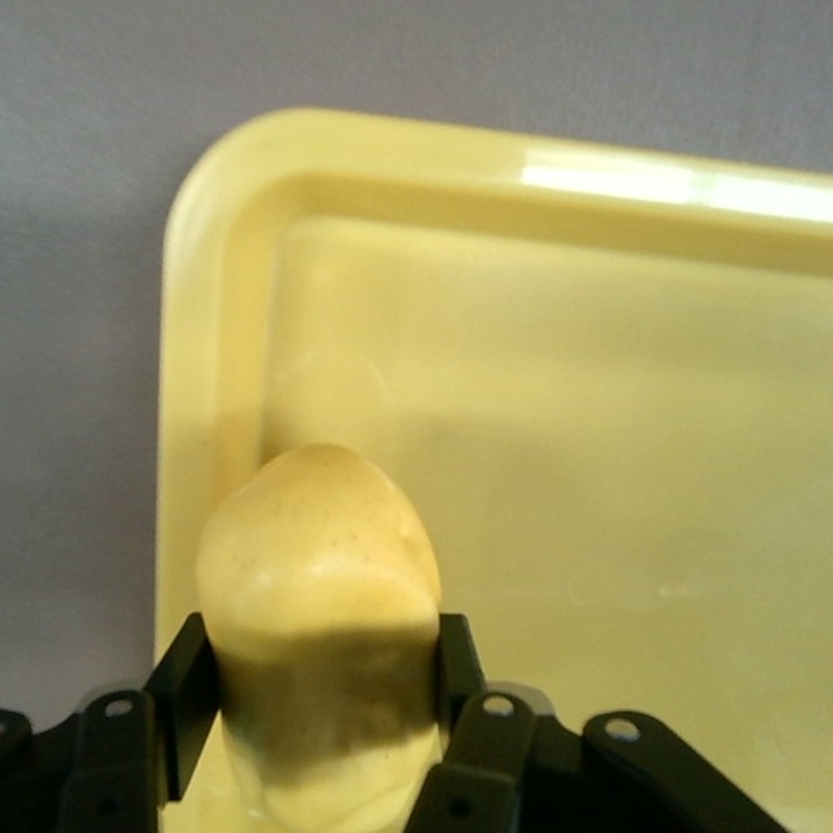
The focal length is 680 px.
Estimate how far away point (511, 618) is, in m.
0.230
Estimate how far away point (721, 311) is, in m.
0.202
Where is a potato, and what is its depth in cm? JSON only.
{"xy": [314, 608], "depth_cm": 13.0}
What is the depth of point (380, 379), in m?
0.204
